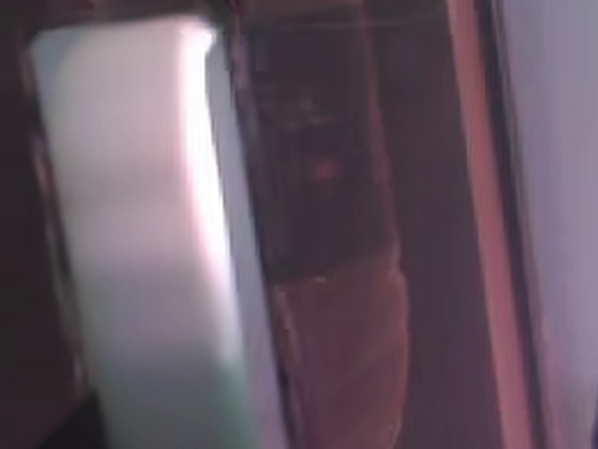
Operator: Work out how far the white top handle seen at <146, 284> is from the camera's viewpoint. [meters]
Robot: The distance between the lens and the white top handle seen at <146, 284> is 0.101 meters.
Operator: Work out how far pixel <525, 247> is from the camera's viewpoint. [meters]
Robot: The distance between the lens and pixel <525, 247> is 0.128 meters.
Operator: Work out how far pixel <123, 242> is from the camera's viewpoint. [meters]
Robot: The distance between the lens and pixel <123, 242> is 0.100 meters.
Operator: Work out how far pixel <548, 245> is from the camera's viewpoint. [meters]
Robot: The distance between the lens and pixel <548, 245> is 0.127 meters.
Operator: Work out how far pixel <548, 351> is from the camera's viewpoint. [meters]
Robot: The distance between the lens and pixel <548, 351> is 0.131 meters.
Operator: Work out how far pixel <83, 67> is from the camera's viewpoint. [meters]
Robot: The distance between the lens and pixel <83, 67> is 0.098 meters.
